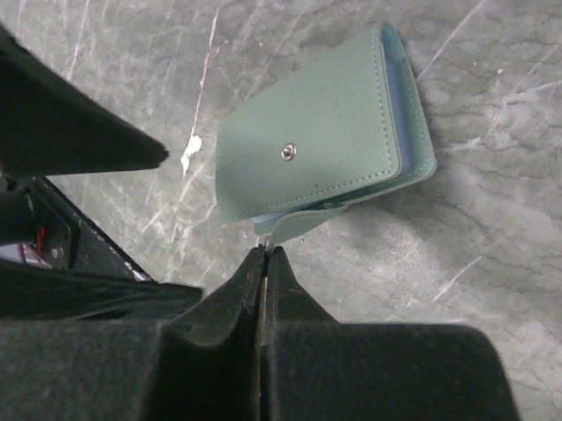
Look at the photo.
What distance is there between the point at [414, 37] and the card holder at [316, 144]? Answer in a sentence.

As the crow flies, the point at [414, 37] to the card holder at [316, 144] is 0.069 meters.

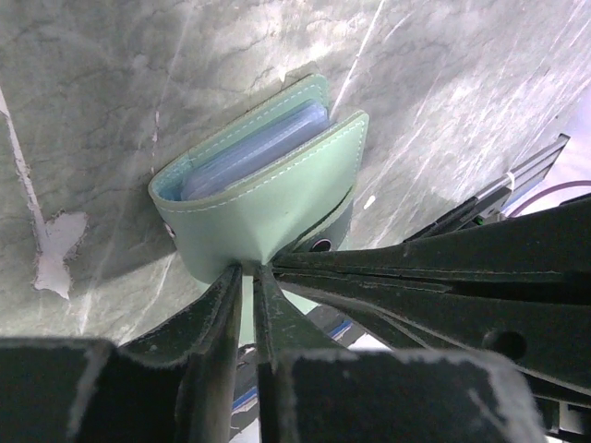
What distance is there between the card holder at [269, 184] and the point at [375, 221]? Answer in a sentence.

As the crow flies, the card holder at [269, 184] to the point at [375, 221] is 0.158 meters.

